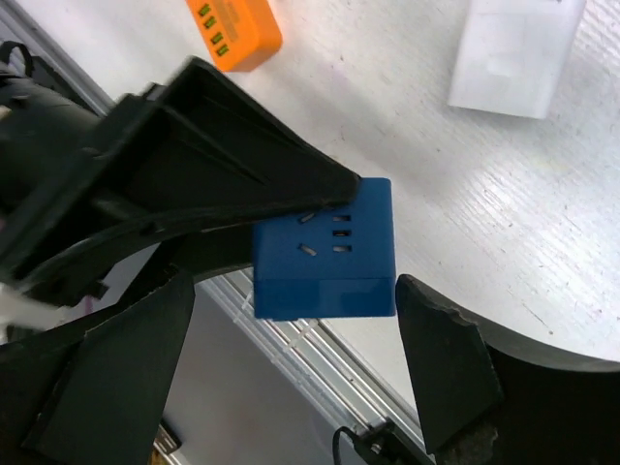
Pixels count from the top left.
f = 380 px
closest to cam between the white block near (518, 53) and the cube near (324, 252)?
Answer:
The nearer one is the cube.
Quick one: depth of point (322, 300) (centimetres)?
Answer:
15.2 centimetres, roughly.
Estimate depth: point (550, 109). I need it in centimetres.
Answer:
The camera is 22.2 centimetres from point (550, 109).
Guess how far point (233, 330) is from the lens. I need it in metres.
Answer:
The depth is 0.476 metres.
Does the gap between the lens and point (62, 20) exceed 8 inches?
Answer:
yes
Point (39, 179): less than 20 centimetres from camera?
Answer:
yes
